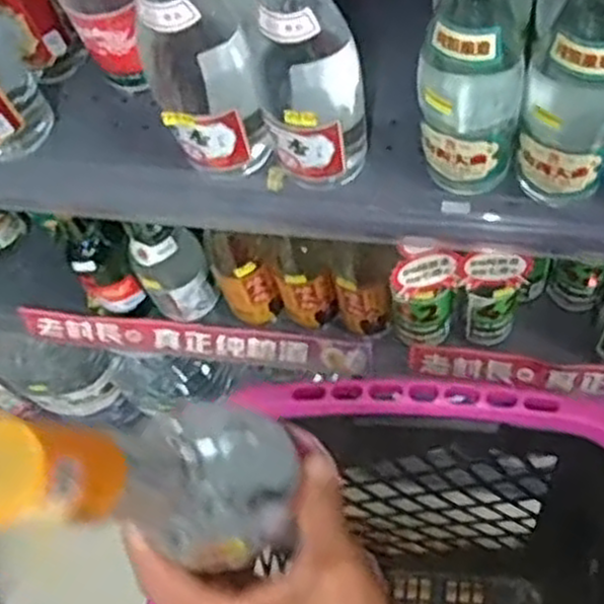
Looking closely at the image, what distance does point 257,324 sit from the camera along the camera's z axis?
91.0 centimetres

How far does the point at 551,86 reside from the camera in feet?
1.66

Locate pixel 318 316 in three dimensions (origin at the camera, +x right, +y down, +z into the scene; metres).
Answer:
(0.021, 0.016, 0.898)

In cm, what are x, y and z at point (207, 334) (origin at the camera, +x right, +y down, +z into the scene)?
(-10.5, 3.6, 92.7)

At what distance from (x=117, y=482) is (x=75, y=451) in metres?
0.02

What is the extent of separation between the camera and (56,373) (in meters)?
1.15

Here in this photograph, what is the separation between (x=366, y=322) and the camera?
2.924 feet

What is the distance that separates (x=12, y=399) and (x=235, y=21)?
869 mm

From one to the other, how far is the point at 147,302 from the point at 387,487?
1.105 ft

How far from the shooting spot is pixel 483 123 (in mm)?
508

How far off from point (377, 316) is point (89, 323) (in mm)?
341

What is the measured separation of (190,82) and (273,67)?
0.06 metres

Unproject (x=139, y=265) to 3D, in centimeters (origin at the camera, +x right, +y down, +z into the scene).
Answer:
(-17.3, -4.2, 89.1)

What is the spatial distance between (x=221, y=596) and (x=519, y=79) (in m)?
0.34

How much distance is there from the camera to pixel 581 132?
0.50 m

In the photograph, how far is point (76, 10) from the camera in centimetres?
57.7

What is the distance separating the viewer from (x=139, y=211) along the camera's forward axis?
2.833 feet

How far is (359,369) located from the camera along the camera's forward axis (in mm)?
908
